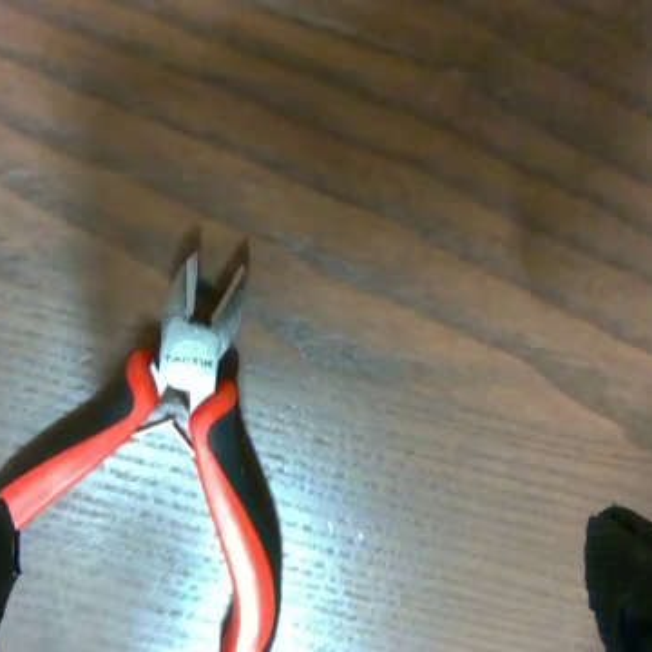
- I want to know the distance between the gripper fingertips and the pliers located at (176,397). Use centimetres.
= 5.4
